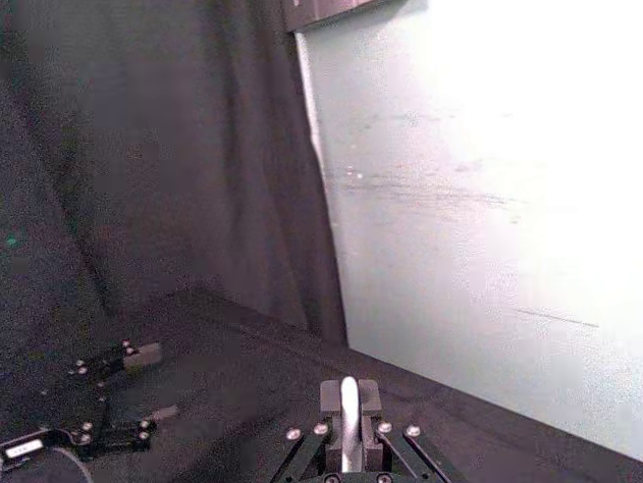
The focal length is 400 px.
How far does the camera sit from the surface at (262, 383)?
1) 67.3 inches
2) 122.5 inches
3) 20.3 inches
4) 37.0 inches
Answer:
3)
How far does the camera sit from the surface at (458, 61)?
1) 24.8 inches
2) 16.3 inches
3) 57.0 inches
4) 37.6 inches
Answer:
1)
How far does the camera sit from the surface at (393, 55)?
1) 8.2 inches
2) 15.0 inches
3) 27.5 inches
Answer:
3)
